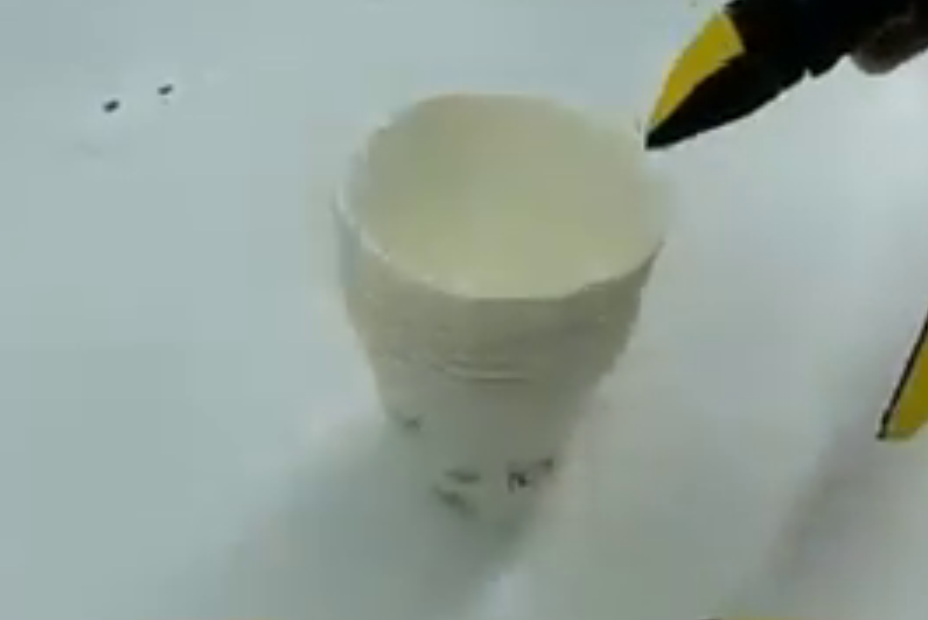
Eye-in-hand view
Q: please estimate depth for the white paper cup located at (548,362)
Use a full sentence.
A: The distance from the camera to the white paper cup located at (548,362) comes out to 15.4 centimetres.
